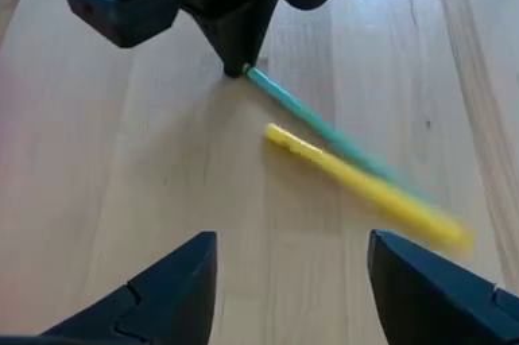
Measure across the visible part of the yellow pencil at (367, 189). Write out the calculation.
Physical size ≈ 14.1 cm
Edge pixels: (266, 134), (470, 245)
Size in the image = √((470 − 266)² + (245 − 134)²) = 232 px
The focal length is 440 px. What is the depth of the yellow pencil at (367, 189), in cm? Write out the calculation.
Distance = focal length × physical size ÷ size in the image = 440 × 14.1 ÷ 232 = 26.7 cm
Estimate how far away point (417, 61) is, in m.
0.32
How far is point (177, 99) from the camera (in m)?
0.29
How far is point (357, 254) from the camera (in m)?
0.26
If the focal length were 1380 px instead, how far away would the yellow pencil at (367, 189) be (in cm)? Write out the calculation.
Distance = focal length × physical size ÷ size in the image = 1380 × 14.1 ÷ 232 = 83.9 cm
